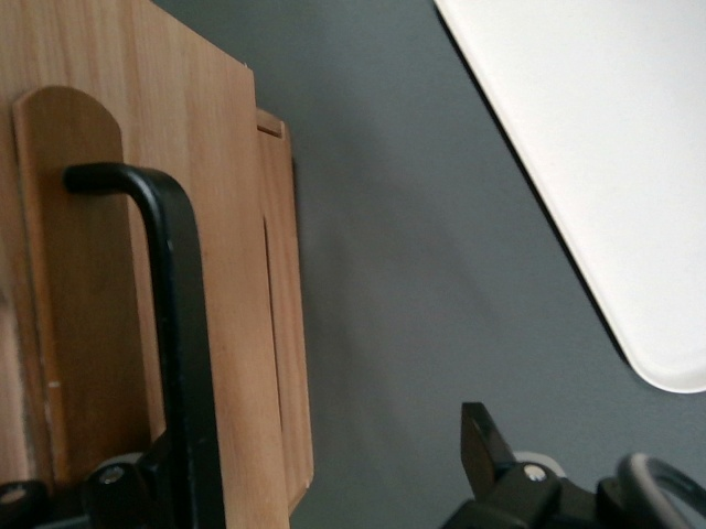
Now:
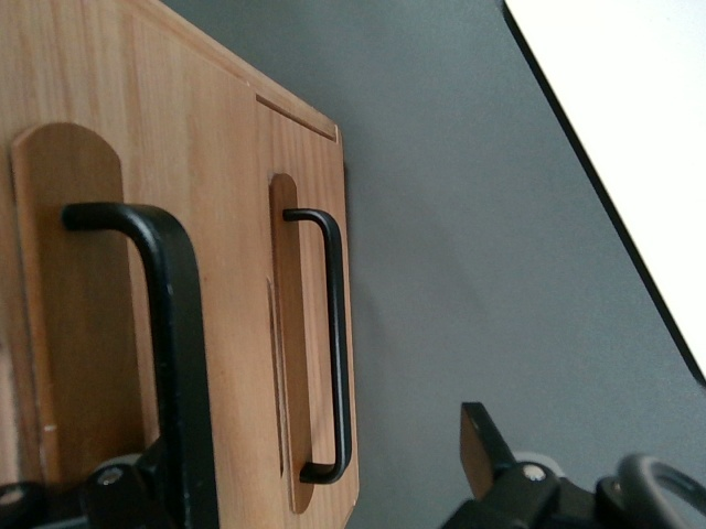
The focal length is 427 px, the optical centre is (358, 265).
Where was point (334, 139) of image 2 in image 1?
[280, 135]
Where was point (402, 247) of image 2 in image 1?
[347, 239]
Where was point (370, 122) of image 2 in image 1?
[315, 119]
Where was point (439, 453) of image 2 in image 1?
[387, 438]
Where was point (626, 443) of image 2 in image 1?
[560, 426]
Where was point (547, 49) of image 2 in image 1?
[478, 45]
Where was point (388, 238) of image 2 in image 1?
[335, 231]
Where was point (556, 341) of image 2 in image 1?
[493, 328]
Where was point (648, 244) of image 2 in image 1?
[576, 232]
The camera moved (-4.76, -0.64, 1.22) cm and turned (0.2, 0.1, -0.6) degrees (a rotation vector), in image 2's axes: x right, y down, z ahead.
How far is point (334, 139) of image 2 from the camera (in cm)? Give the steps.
In image 1: (280, 135)
Lens distortion: small
Corrected for the turn = (280, 135) rotated by (-0.2, -0.1, 0.6) degrees = (281, 136)
Parallax in x = 281 - 334 = -53 px
Pixels from centre = 281 - 358 = -77 px
Depth = (focal length * move right - pixels from centre * move ahead) / parallax = (427 * (-4.76) - (-77) * 1.22) / (-53) = (-2032.52 - (-93.94)) / (-53) = -1938.58 / (-53) = 36.6 cm
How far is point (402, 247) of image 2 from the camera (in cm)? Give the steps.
In image 1: (347, 239)
Lens distortion: small
Corrected for the turn = (347, 239) rotated by (-0.2, -0.1, 0.6) degrees = (347, 240)
Parallax in x = 347 - 402 = -55 px
Pixels from centre = 347 - 358 = -11 px
Depth = (focal length * move right - pixels from centre * move ahead) / parallax = (427 * (-4.76) - (-11) * 1.22) / (-55) = (-2032.52 - (-13.42)) / (-55) = -2019.1 / (-55) = 36.7 cm
